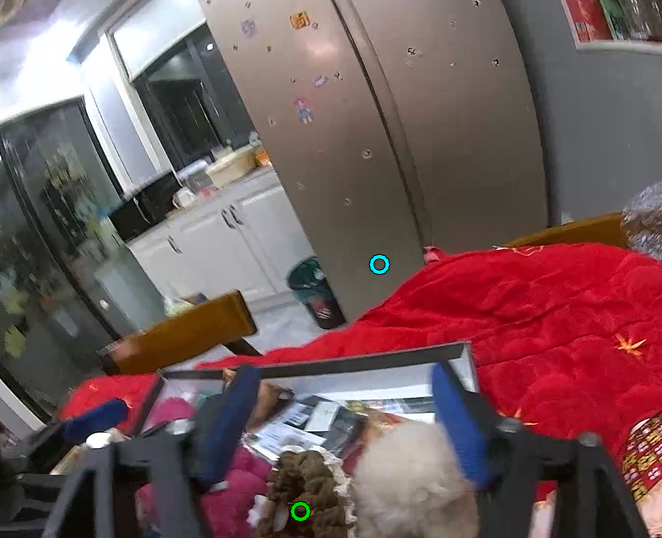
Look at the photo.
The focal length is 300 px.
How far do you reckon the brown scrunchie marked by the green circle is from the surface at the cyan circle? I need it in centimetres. 104.2 centimetres
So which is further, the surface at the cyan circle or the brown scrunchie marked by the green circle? The surface at the cyan circle
